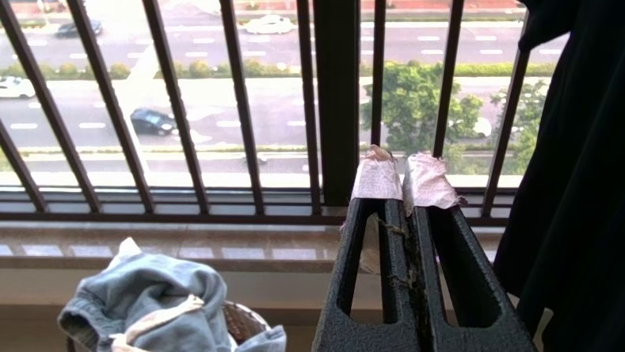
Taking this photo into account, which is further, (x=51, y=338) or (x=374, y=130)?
(x=51, y=338)

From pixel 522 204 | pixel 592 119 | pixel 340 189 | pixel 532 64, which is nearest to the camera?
pixel 592 119

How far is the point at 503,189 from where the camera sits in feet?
3.70

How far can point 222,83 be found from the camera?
39.69 inches

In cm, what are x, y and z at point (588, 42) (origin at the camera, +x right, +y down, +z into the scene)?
(25.6, -12.4, 45.4)

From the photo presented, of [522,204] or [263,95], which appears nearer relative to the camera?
[522,204]

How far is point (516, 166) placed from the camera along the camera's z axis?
1.08 metres

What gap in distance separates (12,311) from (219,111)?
2.755 ft

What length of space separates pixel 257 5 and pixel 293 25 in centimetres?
6.9

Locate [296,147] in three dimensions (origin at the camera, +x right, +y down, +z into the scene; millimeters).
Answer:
(-31, -61, 1128)

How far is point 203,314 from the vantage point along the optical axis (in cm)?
88.4

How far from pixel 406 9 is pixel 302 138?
0.36 m

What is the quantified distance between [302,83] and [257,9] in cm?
16.2

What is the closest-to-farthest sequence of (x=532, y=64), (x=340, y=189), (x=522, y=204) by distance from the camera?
(x=522, y=204) < (x=532, y=64) < (x=340, y=189)

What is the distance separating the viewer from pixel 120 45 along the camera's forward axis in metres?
0.96

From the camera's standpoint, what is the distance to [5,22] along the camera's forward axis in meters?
0.93

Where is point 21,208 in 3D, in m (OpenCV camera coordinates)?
(-0.675, 0.076, 1.252)

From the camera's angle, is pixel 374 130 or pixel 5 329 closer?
pixel 374 130

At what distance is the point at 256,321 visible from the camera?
962mm

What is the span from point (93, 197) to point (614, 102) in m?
1.09

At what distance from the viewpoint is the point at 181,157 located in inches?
45.39

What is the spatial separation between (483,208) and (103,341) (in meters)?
0.80

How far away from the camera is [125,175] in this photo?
3.968 feet
